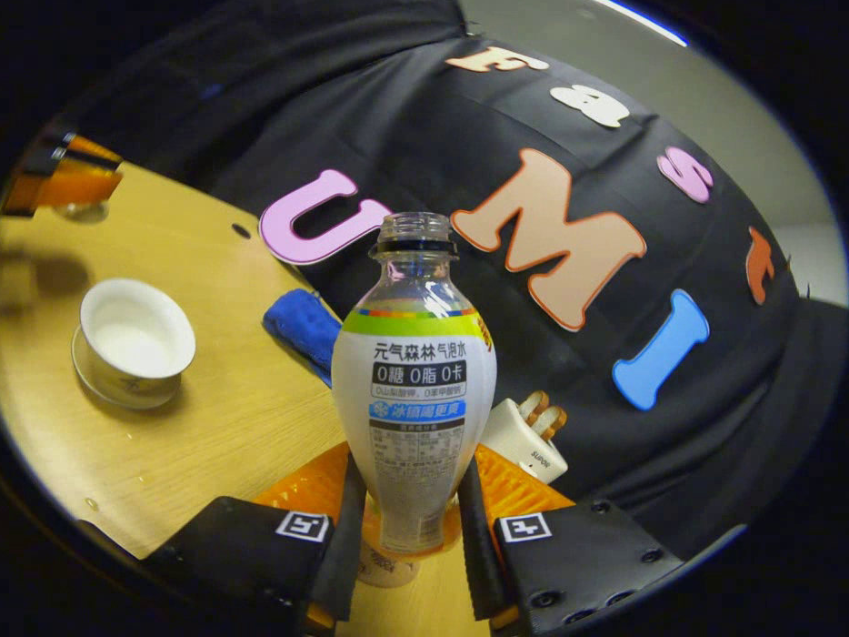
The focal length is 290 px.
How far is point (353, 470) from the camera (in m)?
0.104
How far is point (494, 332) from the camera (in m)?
0.605
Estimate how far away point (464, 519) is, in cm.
7.9
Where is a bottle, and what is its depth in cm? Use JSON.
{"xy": [414, 358], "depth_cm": 8.2}
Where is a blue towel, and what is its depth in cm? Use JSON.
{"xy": [301, 324], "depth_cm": 38.2}
